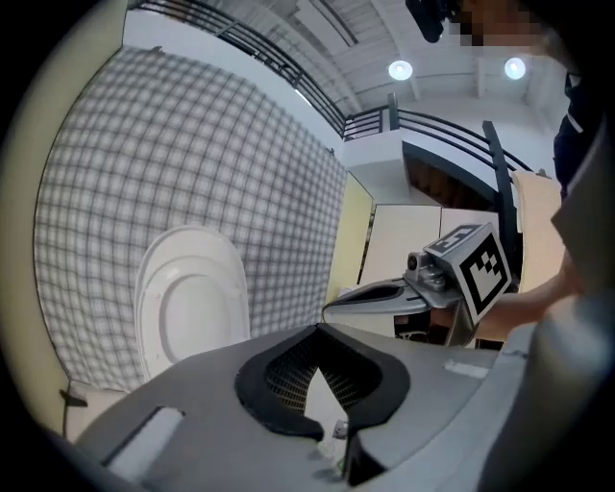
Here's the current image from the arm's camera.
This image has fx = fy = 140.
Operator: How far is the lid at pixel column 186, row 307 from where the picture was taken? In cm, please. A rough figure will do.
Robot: 35 cm
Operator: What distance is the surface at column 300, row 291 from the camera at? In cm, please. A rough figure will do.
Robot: 104 cm
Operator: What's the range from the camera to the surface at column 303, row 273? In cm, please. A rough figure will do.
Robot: 104 cm
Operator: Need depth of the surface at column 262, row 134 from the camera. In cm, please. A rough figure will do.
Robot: 64 cm
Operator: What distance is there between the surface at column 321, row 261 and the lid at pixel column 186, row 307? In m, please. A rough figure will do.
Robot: 0.96 m
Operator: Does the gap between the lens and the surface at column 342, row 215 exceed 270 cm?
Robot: no
